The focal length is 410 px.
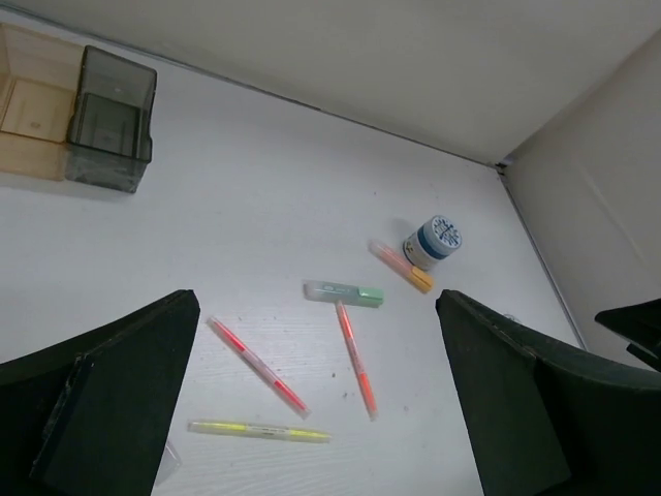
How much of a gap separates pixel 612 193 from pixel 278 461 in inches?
32.99

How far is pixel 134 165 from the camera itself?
43.9 centimetres

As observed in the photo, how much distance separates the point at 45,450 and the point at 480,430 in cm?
10.2

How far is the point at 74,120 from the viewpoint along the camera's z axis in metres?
0.436

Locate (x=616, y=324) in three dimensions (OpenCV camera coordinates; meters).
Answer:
(0.301, 0.076, 0.426)

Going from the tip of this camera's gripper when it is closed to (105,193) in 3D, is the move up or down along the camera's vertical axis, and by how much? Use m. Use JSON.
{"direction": "up", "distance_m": 0.086}

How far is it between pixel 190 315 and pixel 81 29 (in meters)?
0.655

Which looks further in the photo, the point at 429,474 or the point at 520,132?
the point at 520,132

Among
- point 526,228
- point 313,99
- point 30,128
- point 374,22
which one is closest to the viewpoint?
point 30,128

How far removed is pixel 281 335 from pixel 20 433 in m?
0.423

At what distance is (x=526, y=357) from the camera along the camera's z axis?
8.5 cm

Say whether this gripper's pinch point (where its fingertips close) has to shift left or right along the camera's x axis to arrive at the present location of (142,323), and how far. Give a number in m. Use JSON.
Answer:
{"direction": "left", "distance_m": 0.046}

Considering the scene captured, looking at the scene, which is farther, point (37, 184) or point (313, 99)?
point (313, 99)

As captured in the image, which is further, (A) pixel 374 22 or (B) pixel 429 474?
(A) pixel 374 22

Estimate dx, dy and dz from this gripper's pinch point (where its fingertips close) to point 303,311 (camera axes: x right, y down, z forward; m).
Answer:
(-0.033, 0.057, 0.366)

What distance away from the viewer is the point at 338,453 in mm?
444

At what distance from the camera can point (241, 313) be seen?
0.473 m

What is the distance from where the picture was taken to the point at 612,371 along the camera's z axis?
0.245 feet

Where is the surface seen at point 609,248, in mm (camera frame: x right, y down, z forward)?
(572, -11, 827)

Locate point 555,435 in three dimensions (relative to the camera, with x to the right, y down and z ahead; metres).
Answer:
(0.041, 0.033, 0.074)

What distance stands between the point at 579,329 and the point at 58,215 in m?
0.947

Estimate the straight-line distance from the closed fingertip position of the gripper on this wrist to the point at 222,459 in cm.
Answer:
31.4

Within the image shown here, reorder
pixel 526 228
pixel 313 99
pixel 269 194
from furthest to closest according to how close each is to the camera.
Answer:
pixel 526 228 > pixel 313 99 > pixel 269 194

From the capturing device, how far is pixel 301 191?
625 mm

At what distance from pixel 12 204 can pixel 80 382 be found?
436 millimetres

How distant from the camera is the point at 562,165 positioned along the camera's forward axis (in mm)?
938

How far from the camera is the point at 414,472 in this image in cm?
47.7
